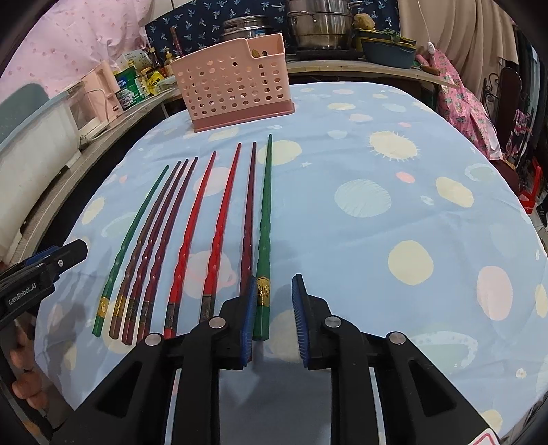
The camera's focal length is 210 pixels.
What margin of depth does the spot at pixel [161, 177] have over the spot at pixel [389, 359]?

20 cm

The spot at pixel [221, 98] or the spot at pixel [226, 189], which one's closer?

The spot at pixel [226, 189]

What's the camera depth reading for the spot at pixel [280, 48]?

26 cm

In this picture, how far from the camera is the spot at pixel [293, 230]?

16 cm

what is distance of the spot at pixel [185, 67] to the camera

24 cm

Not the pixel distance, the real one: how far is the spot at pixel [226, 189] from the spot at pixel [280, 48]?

27 cm

